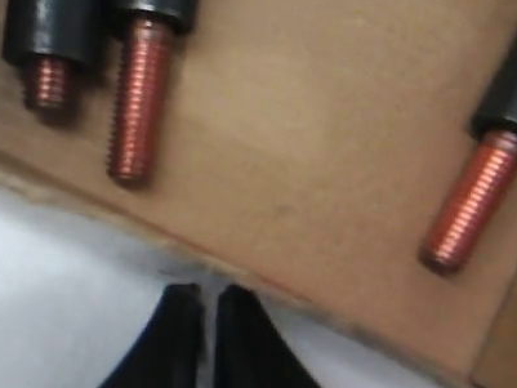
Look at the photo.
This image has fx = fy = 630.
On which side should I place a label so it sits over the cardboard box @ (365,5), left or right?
right
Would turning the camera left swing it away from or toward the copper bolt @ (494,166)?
away from
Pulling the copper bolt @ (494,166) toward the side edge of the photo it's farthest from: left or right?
left
